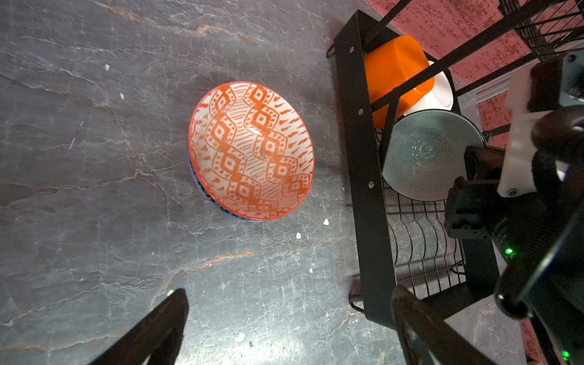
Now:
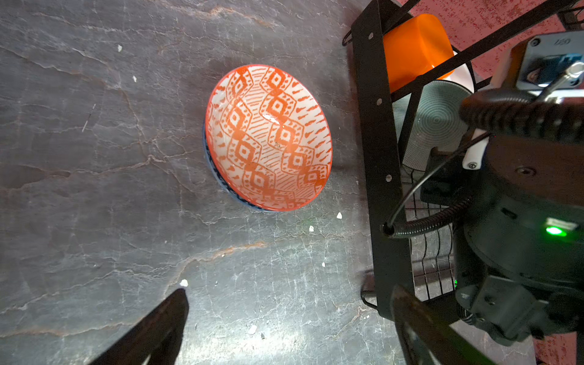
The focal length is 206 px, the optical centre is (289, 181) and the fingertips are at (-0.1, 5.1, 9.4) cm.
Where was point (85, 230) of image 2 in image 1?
[71, 245]
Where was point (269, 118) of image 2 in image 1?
[253, 131]
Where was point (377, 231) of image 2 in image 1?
[363, 236]
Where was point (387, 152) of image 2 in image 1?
[368, 159]
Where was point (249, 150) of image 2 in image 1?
[234, 161]
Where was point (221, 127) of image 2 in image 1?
[205, 140]
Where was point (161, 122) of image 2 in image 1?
[148, 136]
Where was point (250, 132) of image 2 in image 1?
[235, 144]
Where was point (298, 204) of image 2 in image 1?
[280, 213]
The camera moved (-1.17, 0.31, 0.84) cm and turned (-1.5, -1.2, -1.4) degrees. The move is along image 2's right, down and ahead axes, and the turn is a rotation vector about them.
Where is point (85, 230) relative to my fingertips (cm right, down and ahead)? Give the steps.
Same point in image 1: (71, 245)
Lens distortion: small
Corrected for the turn = (71, 245) rotated by (1.5, 1.2, 1.4) degrees = (80, 233)
Disparity in x = 80 - 85 = -5 px, too small to triangulate
Depth by eye ≈ 15.9 cm
Right of the camera ≈ -15.9 cm
Down from the camera ≈ 3.6 cm
From the fingertips = (right, down, depth) - fingertips = (-15.9, 3.6, 15.9) - (-0.1, 5.1, 9.4) = (-15.8, -1.5, 6.5) cm
Would the fingertips close on that exact spot? no
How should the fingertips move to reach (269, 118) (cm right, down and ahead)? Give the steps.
Same point in image 1: (253, 131)
Lens distortion: small
Corrected for the turn = (253, 131) rotated by (1.5, 1.2, 1.4) degrees = (259, 125)
Disparity in x = 259 - 269 = -10 px
Pixels from centre = 259 - 289 = -30 px
Depth = (focal length · move right - pixels from centre · move ahead) / disparity = (206 · (-1.17) - (-30) · 0.84) / (-10) = (-241.02 - (-25.2)) / (-10) = -215.82 / (-10) = 21.6 cm
Right of the camera ≈ -2.1 cm
Down from the camera ≈ -6.1 cm
From the fingertips = (right, down, depth) - fingertips = (-2.1, -6.1, 21.6) - (-0.1, 5.1, 9.4) = (-2.0, -11.2, 12.2) cm
Would the fingertips close on that exact spot? no
